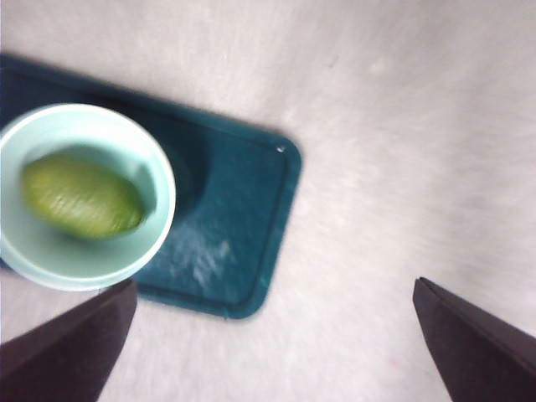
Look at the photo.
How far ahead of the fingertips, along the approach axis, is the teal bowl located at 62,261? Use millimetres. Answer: 127 mm
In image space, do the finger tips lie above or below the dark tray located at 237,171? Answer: Below
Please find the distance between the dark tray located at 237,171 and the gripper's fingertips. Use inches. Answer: 7.8 in
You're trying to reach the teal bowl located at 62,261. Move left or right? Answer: Left
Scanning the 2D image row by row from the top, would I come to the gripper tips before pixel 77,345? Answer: Yes
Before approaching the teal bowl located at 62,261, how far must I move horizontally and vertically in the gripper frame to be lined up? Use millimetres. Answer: Left by 149 mm, down by 64 mm
